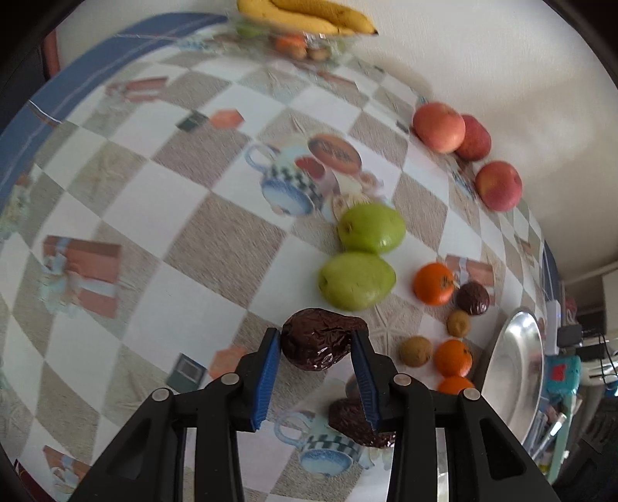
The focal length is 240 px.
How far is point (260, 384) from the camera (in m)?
0.075
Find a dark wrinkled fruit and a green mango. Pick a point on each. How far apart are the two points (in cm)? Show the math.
Dark wrinkled fruit: at (316, 337), depth ≈ 10.8 cm
Green mango: at (355, 279), depth ≈ 13.2 cm
Gap across the image ≈ 3.4 cm
Depth gap = 13.2 − 10.8 = 2.4 cm
Total distance = √(gap across the image² + depth gap²) = √(3.4² + 2.4²) = 4.2 cm
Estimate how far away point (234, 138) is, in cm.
16.3
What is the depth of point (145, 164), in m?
0.135
